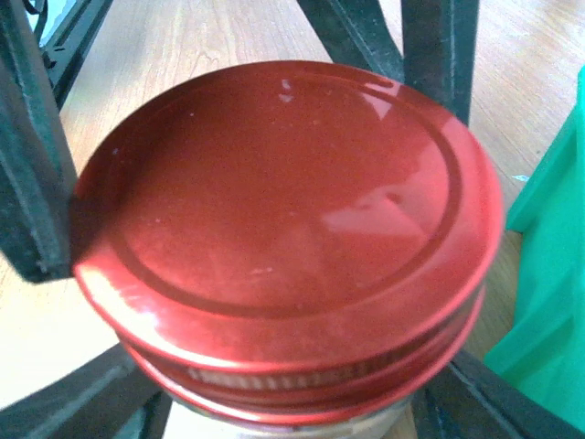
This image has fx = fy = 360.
**What would it take, sideways and vertically, for the arm to point at the red lid?**
Left 0.0 inches / up 1.9 inches.

